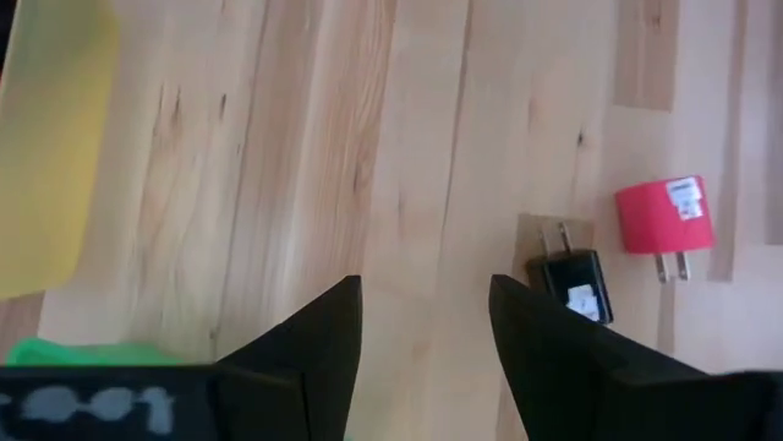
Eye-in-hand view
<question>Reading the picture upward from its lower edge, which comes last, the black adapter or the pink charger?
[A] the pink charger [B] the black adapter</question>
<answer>[A]</answer>
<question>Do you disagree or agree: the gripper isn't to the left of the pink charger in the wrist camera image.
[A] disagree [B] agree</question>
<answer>[A]</answer>
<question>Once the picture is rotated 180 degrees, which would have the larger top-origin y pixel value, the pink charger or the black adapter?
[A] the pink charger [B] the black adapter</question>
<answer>[A]</answer>
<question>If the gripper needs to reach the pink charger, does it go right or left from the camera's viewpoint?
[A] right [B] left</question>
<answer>[A]</answer>
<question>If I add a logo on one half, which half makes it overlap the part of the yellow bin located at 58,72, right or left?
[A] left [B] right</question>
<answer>[A]</answer>
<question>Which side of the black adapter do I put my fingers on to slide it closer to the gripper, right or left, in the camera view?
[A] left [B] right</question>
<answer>[B]</answer>
